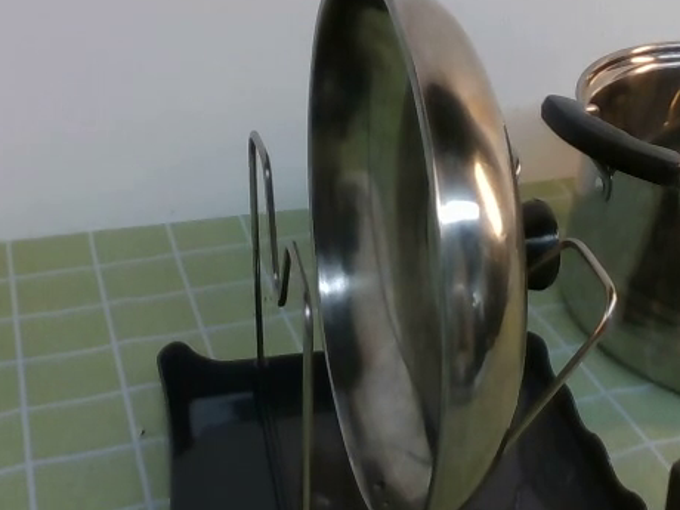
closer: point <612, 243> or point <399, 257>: Point <399, 257>.
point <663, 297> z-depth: 47 cm.
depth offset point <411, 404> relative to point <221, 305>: -14 cm.
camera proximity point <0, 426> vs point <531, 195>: Point <0, 426>.
